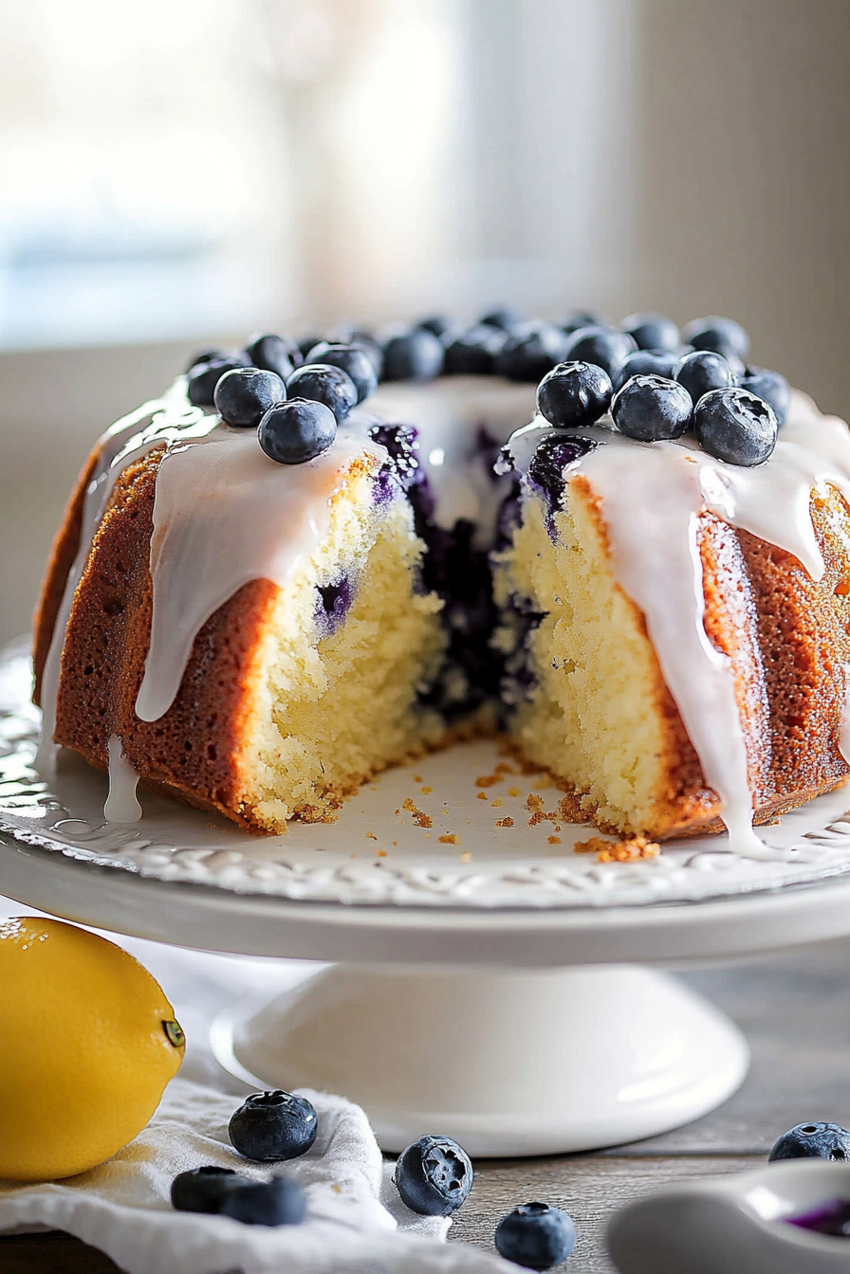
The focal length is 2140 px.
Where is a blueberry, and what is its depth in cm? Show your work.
Position in the image: (273, 1126)
Opposite edges: (227, 1126), (314, 1121)
Span in pixels = √((314 - 227)² + (1126 - 1121)²) = 87 px
Actual span ≈ 1.8 cm
Distance = focal length × actual span / span in pixels = 2140 × 1.8 / 87 = 44.3 cm
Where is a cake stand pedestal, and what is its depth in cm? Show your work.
Position in the image: (494, 1052)
Opposite edges: (212, 1041), (743, 1064)
Span in pixels = √((743 - 212)² + (1064 - 1041)²) = 531 px
Actual span ≈ 12.2 cm
Distance = focal length × actual span / span in pixels = 2140 × 12.2 / 531 = 49.2 cm
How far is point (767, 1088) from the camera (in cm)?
49.4
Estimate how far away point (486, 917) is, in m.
0.417
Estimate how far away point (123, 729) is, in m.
0.489
